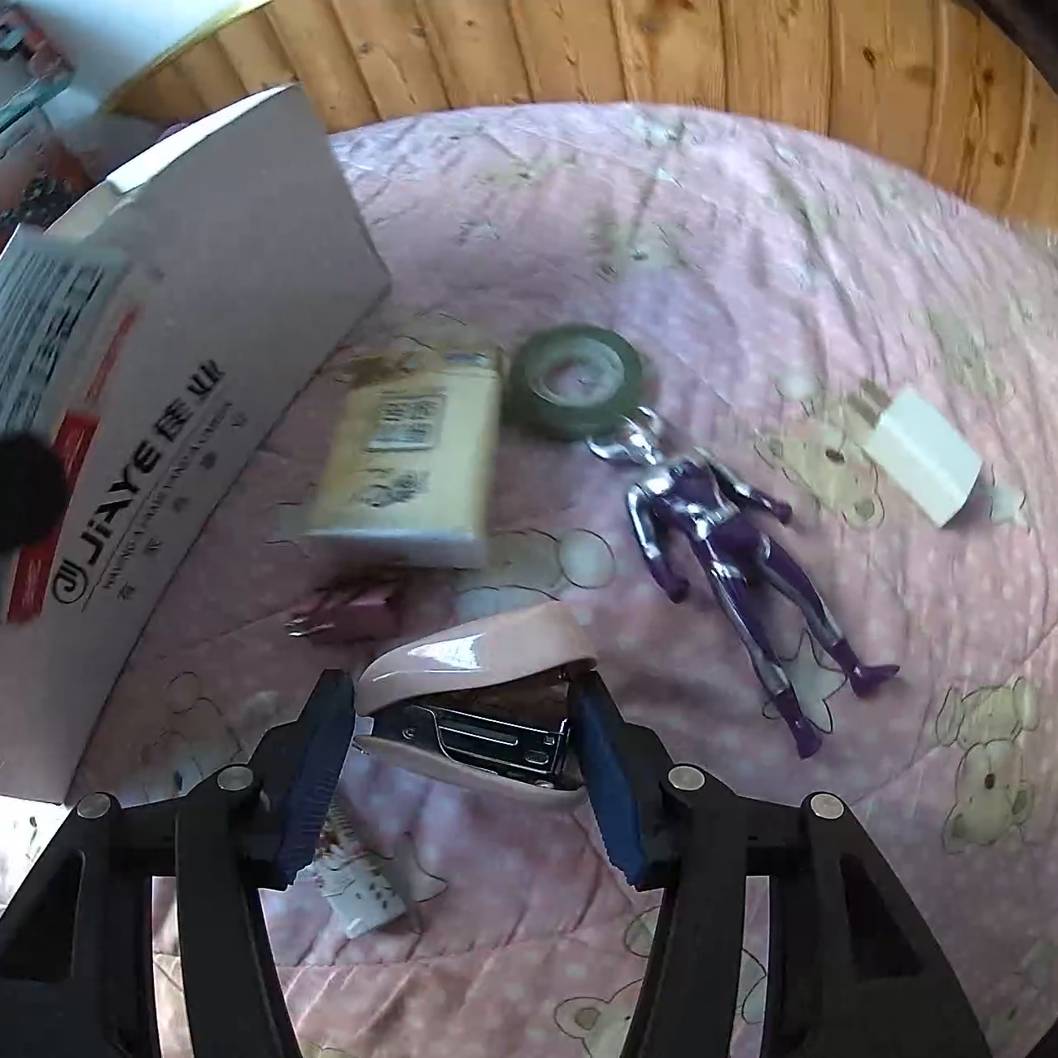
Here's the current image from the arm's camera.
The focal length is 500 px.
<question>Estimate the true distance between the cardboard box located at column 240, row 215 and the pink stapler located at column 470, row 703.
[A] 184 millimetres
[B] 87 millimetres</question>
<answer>A</answer>
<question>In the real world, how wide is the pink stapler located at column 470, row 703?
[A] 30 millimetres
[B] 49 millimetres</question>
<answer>B</answer>
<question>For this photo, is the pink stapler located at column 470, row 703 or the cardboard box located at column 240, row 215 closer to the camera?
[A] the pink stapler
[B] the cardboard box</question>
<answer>A</answer>
